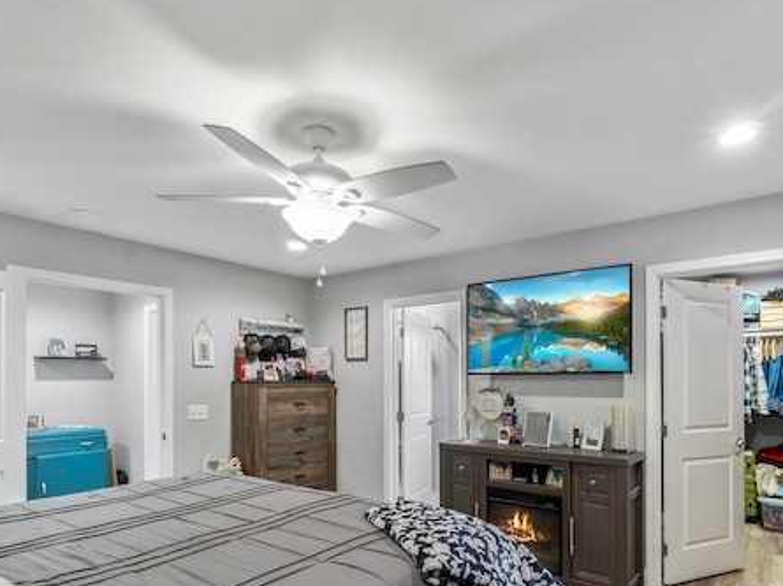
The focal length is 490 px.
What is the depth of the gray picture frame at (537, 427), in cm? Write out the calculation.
Edge pixels: (537, 411), (537, 447)
Real size ≈ 26.2 cm
Size in pixels = 447 − 411 = 36 px
Depth = focal length × real size / size in pixels = 490 × 26.2 / 36 = 356.6 cm
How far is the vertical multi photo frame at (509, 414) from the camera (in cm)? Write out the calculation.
Edge pixels: (509, 392), (509, 442)
Real size ≈ 37.8 cm
Size in pixels = 442 − 392 = 50 px
Depth = focal length × real size / size in pixels = 490 × 37.8 / 50 = 370.4 cm
